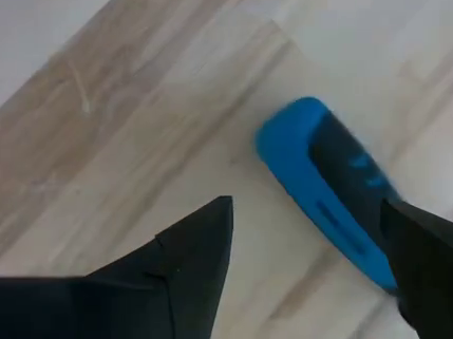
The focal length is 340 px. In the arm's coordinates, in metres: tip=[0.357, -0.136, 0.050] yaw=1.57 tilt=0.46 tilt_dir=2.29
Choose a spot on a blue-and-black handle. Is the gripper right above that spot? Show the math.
Blue-and-black handle: at (328, 187)
Spot straight below the gripper: (264, 192)
Error right in the picture ≈ 0.011 m
Error up in the picture ≈ 0.006 m
Picture right, in the arm's axes = (cos(yaw), sin(yaw)) = (cos(1.57), sin(1.57)) = (0.001, 1.000)
Picture up, in the arm's axes = (-sin(yaw), cos(yaw)) = (-1.000, 0.001)
Move = error right * picture right + error up * picture up = 0.011 * (0.001, 1.000) + 0.006 * (-1.000, 0.001) = (-0.006, 0.011) m
Target = tip + move = (0.357, -0.136) + (-0.006, 0.011) = (0.351, -0.125) m
Distance to move = sqrt((-0.006)^2 + 0.011^2) = 0.013 m
Lined up (within 0.02 m)? 0.013 < 0.02, so yes
